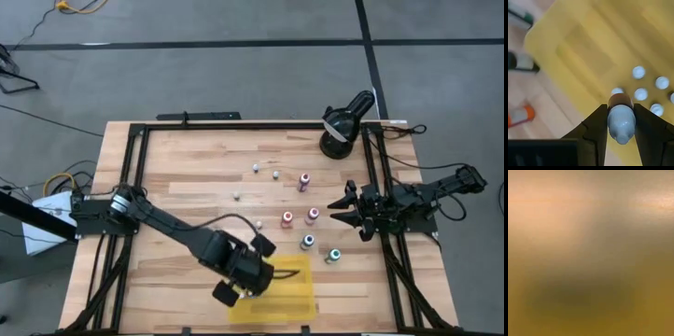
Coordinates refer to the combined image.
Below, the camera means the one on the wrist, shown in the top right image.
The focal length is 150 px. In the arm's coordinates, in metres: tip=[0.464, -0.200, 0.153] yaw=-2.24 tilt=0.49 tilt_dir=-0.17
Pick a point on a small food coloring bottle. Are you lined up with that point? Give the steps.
Small food coloring bottle: at (620, 103)
Going straight down, the gripper lands at: (621, 111)
Offset right in the picture ~ 0.001 m
Offset up in the picture ~ 0.006 m
Picture right, in the arm's axes = (cos(yaw), sin(yaw)) = (cos(-2.24), sin(-2.24)) = (-0.620, -0.784)
Picture up, in the arm's axes = (-sin(yaw), cos(yaw)) = (0.784, -0.620)
Move = offset right * picture right + offset up * picture up = 0.001 * (-0.620, -0.784) + 0.006 * (0.784, -0.620) = (0.004, -0.005) m
Goal = tip + move = (0.464, -0.200) + (0.004, -0.005) = (0.468, -0.205) m
Distance to move = sqrt(0.004**2 + (-0.005)**2) = 0.006 m
Lined up (within 0.02 m)? 0.006 < 0.02, so yes
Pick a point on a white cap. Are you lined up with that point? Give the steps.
White cap: at (620, 122)
Going straight down, the gripper lands at: (621, 111)
Offset right in the picture ~ 0.003 m
Offset up in the picture ~ -0.003 m
Picture right, in the arm's axes = (cos(yaw), sin(yaw)) = (cos(-2.24), sin(-2.24)) = (-0.620, -0.784)
Picture up, in the arm's axes = (-sin(yaw), cos(yaw)) = (0.784, -0.620)
Move = offset right * picture right + offset up * picture up = 0.003 * (-0.620, -0.784) + (-0.003) * (0.784, -0.620) = (-0.004, 0.000) m
Goal = tip + move = (0.464, -0.200) + (-0.004, 0.000) = (0.460, -0.200) m
Distance to move = sqrt((-0.004)**2 + 0.000**2) = 0.004 m
Lined up (within 0.02 m)? 0.004 < 0.02, so yes
